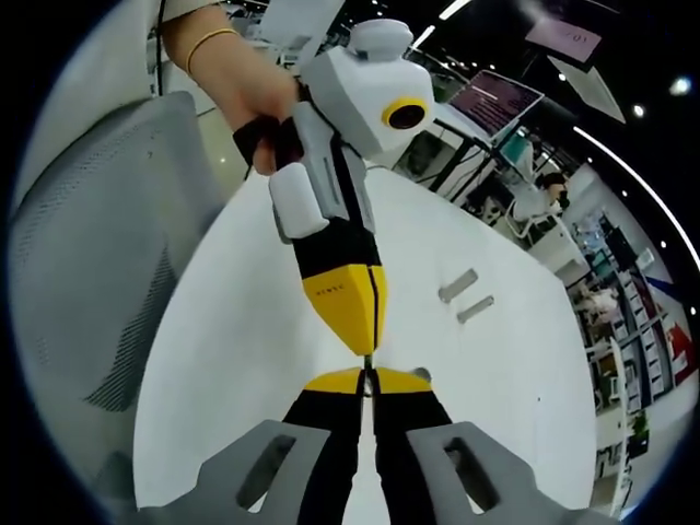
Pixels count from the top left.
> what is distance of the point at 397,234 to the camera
36.6 centimetres
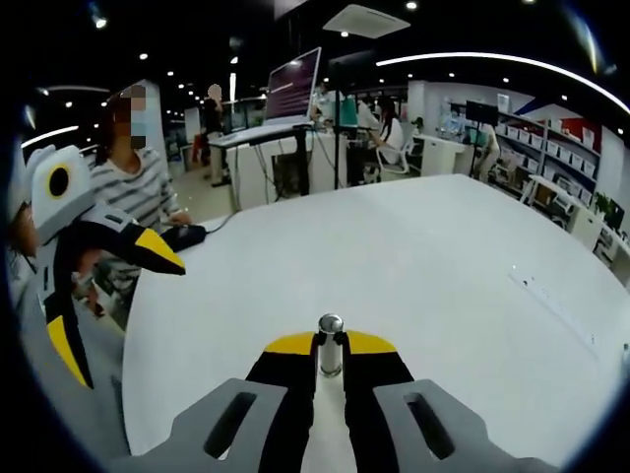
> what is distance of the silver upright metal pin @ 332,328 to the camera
10.7 centimetres
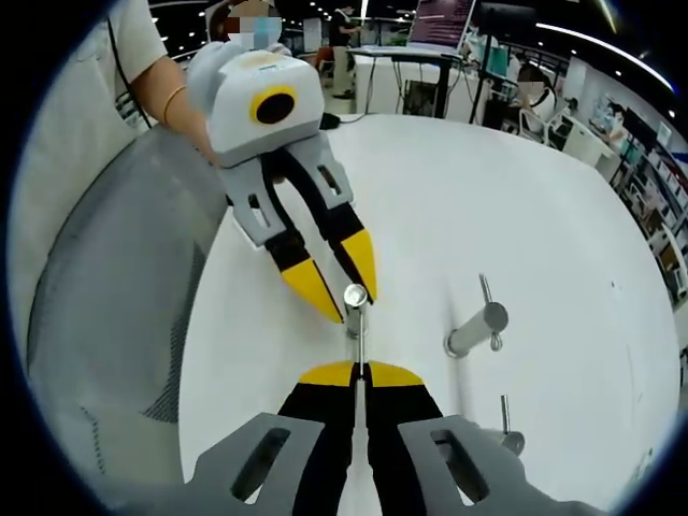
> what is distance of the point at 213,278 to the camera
20.2 centimetres
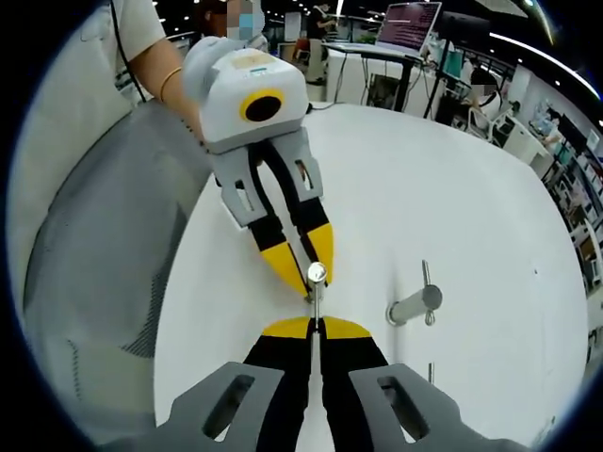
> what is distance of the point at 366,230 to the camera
22.3 centimetres
